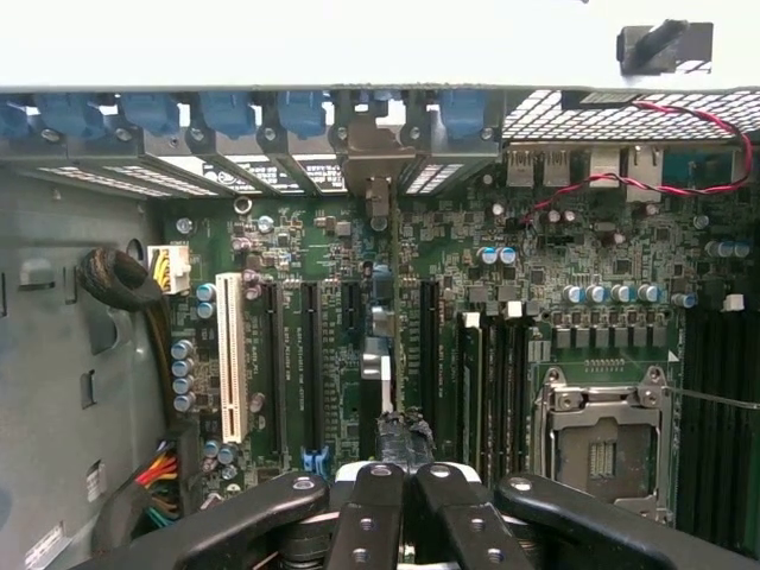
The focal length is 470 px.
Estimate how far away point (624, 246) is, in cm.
24.5
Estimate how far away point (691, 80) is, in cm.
9.3
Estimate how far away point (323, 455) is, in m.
0.24
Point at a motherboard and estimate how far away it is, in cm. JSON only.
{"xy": [494, 317], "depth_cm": 23.3}
